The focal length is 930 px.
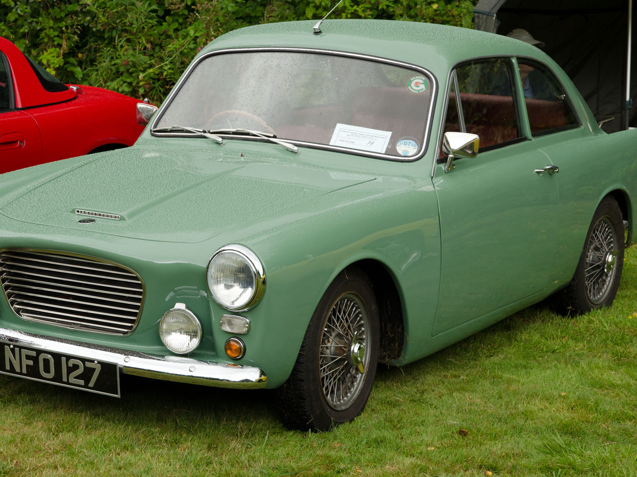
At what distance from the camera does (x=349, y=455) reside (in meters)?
3.61

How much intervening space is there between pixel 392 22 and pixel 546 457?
2.58m

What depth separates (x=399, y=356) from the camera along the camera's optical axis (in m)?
4.14

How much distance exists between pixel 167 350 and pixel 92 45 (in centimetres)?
853

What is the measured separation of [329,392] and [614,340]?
7.12 ft

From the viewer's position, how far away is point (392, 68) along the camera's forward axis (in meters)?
4.50

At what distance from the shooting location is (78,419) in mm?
3853

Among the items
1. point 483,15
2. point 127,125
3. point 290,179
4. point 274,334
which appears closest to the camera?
point 274,334

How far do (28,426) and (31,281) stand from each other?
1.98 ft

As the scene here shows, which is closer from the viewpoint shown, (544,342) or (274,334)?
(274,334)

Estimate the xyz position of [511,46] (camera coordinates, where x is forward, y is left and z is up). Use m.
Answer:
(5.13, -1.07, 1.06)

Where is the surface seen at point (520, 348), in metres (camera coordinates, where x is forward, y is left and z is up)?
(5.11, -1.10, -0.60)

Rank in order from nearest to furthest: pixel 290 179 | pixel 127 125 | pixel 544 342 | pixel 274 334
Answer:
1. pixel 274 334
2. pixel 290 179
3. pixel 544 342
4. pixel 127 125

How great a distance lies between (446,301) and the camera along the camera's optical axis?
13.9ft

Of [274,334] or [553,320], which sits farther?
[553,320]

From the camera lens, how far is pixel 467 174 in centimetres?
439

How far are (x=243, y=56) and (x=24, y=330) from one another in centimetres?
191

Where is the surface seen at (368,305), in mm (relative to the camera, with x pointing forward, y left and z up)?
(3911, -211, -284)

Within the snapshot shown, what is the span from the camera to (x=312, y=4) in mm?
11623

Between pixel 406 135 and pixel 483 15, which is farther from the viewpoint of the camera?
pixel 483 15

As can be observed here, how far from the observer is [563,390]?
4443 mm

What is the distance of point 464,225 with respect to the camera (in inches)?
168

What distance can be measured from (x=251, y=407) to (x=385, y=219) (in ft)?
3.35
